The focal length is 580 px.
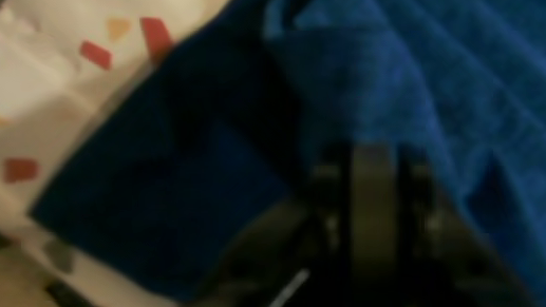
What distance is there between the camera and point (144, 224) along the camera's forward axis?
0.180 metres

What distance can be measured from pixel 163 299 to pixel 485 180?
0.371 feet

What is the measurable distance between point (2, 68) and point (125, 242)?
63 millimetres

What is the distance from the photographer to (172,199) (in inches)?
7.23

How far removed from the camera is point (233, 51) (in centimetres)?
19.0

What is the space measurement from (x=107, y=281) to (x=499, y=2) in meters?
0.160

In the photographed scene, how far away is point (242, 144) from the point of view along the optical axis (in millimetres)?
188

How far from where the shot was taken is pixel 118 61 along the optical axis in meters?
0.194

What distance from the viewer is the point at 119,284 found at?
0.574 ft

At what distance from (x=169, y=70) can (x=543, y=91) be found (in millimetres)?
128

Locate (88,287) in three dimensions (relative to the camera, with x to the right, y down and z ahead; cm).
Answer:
(-5.2, 3.9, 17.3)

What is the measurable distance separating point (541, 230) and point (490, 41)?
0.228 ft

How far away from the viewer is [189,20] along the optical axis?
19.7 cm

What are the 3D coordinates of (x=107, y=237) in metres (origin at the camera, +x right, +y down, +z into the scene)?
(-0.048, 0.025, 0.177)

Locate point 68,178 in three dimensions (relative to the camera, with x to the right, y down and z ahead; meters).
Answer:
(-0.058, 0.008, 0.178)

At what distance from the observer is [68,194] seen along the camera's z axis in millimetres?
177

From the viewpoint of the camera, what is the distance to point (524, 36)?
0.200 metres
